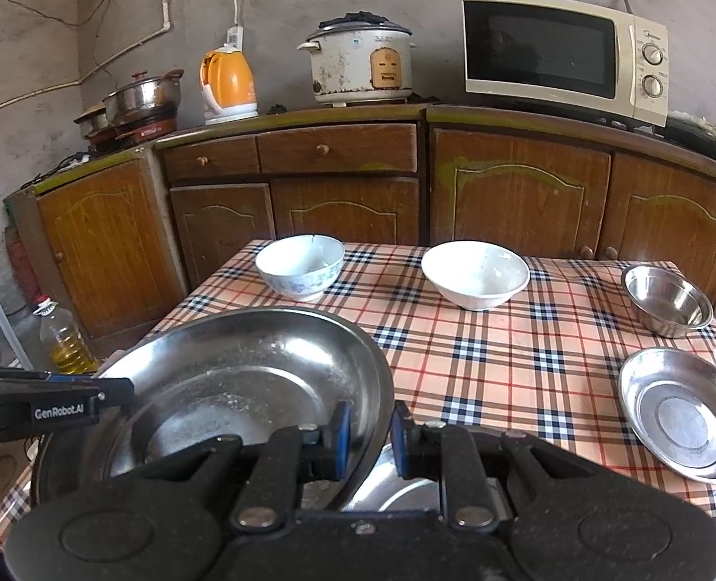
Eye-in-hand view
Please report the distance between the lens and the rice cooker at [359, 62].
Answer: 80.2 cm
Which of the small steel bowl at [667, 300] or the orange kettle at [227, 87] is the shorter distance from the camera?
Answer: The small steel bowl
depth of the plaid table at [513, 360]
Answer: 41.4 cm
